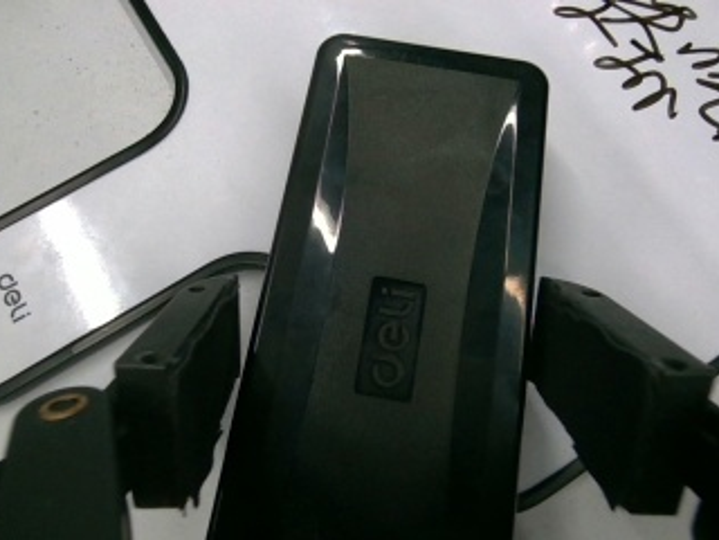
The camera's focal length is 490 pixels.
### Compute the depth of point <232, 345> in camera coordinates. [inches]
Roughly 3.4 inches.

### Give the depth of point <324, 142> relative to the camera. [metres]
0.096 metres, roughly.

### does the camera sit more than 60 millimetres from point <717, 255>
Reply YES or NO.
YES

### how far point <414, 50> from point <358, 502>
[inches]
That's roughly 3.4 inches.

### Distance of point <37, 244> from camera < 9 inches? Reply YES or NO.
YES

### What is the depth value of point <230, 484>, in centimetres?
7.1 centimetres, roughly.

